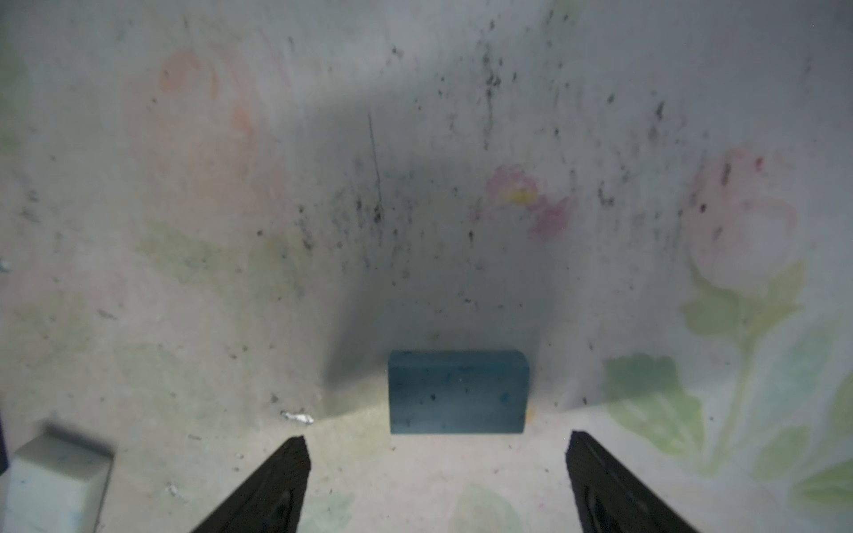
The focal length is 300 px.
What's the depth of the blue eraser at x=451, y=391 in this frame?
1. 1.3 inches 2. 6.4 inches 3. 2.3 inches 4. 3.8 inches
4

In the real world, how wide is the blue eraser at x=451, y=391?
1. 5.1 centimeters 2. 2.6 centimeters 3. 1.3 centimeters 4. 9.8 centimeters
2

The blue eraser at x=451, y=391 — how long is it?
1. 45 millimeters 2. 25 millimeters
1

